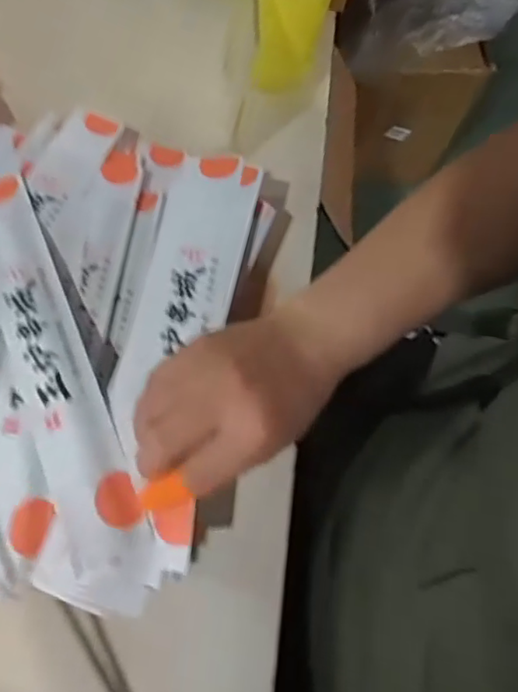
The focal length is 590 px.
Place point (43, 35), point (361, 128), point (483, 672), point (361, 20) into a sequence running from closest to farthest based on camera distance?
1. point (483, 672)
2. point (43, 35)
3. point (361, 20)
4. point (361, 128)

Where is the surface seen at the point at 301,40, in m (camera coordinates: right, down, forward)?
(0.036, -0.266, 0.480)

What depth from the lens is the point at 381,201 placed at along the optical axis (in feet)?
4.041

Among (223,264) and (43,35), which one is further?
(43,35)

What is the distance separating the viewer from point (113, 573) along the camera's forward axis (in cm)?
34.1

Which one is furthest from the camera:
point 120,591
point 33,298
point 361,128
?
point 361,128

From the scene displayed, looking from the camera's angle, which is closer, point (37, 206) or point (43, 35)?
point (37, 206)

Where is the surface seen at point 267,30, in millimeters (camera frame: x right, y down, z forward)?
(8, -276, 478)

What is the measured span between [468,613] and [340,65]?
0.844 meters

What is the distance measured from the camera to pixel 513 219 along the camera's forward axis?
1.246 feet

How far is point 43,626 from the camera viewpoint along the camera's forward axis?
0.394 metres

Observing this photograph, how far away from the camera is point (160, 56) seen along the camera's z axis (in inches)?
22.15

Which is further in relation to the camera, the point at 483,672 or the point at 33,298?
the point at 33,298

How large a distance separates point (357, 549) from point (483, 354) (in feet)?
0.558

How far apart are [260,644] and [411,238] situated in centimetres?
25.7

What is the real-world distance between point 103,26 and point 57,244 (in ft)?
0.895

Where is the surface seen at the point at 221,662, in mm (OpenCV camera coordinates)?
(-27, 175, 390)

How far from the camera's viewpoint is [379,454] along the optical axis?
402mm

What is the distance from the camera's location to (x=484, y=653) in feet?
0.959

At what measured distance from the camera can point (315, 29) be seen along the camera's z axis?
46.9cm

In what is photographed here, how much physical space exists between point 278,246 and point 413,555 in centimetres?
24.0

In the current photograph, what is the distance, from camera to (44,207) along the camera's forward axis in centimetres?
42.7

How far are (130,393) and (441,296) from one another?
0.201 metres
